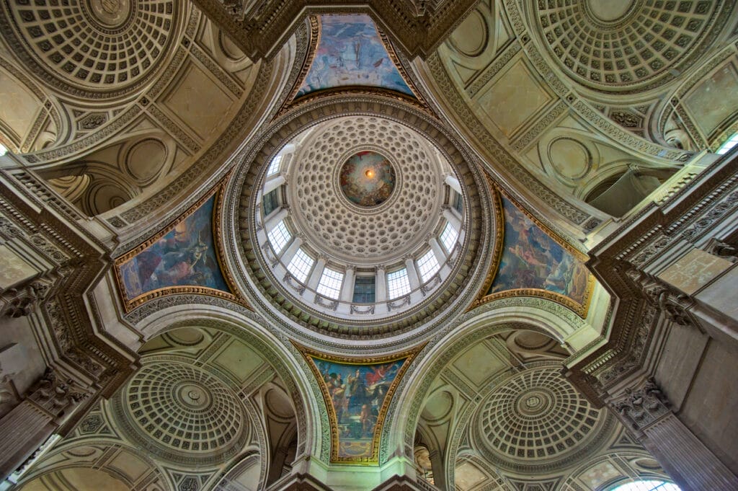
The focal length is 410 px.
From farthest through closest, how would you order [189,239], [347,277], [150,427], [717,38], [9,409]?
1. [347,277]
2. [150,427]
3. [189,239]
4. [717,38]
5. [9,409]

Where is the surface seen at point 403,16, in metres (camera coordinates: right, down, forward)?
(0.72, -4.83, 8.71)

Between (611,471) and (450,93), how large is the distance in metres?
15.9

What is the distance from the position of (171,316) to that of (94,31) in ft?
26.8

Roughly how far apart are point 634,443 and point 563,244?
401 inches

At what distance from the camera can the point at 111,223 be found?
32.7ft

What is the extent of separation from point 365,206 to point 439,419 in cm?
1386

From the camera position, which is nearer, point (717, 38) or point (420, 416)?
point (717, 38)

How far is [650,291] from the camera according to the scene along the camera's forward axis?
7789 millimetres

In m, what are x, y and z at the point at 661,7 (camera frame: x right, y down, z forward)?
(7.60, -6.17, 10.69)

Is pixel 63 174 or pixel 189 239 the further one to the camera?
pixel 189 239

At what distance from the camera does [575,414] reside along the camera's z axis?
53.2ft

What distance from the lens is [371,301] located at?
21.8 metres

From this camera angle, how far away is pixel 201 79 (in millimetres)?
11617

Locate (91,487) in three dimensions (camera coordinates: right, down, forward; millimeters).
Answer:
(-10849, 9427, 16094)

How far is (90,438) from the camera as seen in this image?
14.8 metres

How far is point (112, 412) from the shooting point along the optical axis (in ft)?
49.3

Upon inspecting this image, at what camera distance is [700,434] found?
7.19m

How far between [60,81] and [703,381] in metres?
16.2

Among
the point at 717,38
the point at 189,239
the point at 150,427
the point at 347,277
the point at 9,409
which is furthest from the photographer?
the point at 347,277

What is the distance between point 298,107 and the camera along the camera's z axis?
44.5 feet

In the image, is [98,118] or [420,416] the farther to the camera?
[420,416]

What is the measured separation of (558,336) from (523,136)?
577 centimetres
